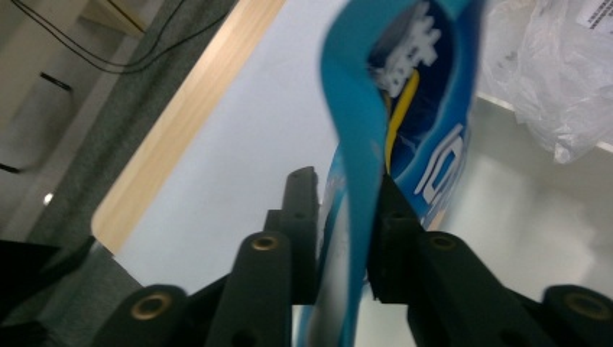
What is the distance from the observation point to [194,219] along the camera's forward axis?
1.110 ft

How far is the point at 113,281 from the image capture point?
1.10 meters

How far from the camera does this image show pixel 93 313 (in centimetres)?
109.3

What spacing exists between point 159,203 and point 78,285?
108.6 cm

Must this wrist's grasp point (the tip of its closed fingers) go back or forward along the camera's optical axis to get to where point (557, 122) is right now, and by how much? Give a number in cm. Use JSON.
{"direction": "forward", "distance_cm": 7.7}

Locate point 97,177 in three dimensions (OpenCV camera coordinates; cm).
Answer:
(-82.7, 1.4, 122.9)

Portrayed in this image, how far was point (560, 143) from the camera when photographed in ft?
0.61

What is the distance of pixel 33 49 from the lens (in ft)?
3.38

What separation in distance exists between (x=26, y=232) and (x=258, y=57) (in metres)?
1.44

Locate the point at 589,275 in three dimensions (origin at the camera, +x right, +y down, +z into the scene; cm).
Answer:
(21.8, 7.9, 24.0)

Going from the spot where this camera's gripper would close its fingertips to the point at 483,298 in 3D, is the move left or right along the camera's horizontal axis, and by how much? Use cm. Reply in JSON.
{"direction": "right", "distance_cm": 2.2}

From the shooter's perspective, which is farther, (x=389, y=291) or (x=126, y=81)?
(x=126, y=81)

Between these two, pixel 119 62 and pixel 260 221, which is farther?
pixel 119 62

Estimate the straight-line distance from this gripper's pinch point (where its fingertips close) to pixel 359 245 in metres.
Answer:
0.04

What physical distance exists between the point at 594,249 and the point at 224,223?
323mm

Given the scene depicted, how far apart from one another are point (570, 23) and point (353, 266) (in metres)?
0.29

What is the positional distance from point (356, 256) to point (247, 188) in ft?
0.87

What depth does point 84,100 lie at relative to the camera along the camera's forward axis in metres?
1.35

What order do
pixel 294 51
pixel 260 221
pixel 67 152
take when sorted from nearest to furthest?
pixel 260 221
pixel 294 51
pixel 67 152

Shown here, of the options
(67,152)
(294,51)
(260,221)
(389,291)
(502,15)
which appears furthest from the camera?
(67,152)

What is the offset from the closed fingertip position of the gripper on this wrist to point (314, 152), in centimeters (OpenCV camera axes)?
(-0.2, -2.9, 21.1)

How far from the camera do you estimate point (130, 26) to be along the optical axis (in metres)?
1.31

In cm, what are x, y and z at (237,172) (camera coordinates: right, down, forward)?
(-7.5, -0.1, 33.9)

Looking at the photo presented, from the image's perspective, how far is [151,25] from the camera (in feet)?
4.45

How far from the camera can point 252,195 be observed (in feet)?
1.08

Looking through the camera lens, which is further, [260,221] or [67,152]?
[67,152]

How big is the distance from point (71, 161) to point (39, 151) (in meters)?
0.20
